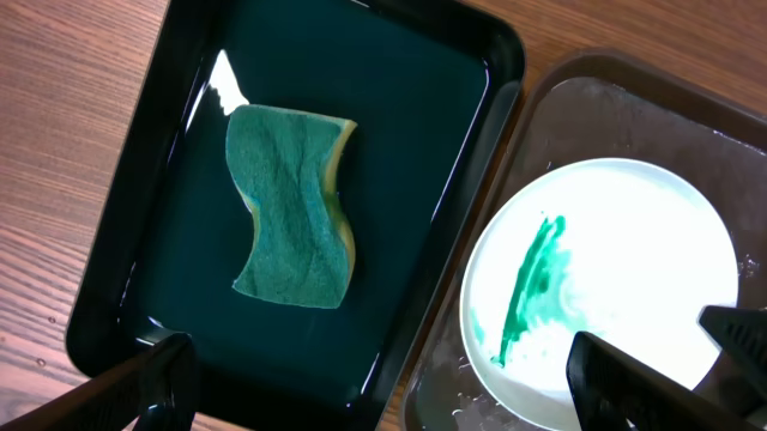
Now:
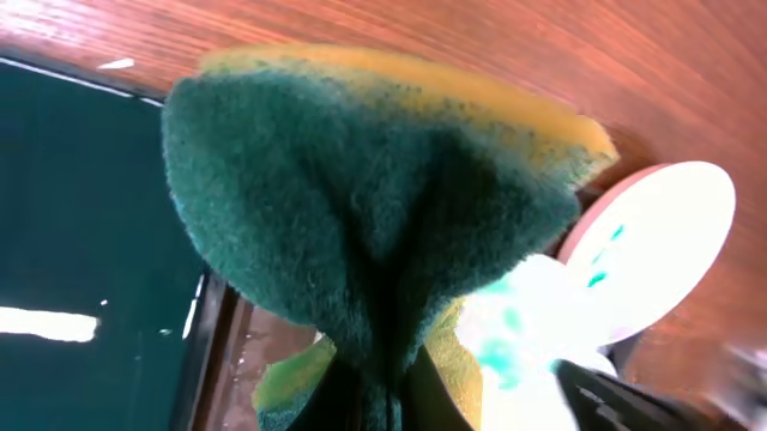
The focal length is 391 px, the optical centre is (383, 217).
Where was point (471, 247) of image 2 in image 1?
moved
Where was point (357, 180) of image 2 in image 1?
moved
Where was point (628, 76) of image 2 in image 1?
out of view
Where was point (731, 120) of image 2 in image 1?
out of view
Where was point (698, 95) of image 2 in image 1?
out of view
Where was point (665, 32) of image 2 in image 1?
out of view
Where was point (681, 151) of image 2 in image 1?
out of view
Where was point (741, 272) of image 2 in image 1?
out of view
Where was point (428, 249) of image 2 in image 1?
moved
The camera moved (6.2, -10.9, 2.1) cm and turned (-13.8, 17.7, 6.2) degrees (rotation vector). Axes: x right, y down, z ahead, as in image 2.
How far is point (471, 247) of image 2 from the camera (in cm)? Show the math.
Match in image 1: it moved, so can't triangulate
Estimated depth ≈ 7.7 cm
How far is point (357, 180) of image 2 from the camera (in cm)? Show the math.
Match in image 1: it moved, so can't triangulate
Estimated depth ≈ 8.3 cm
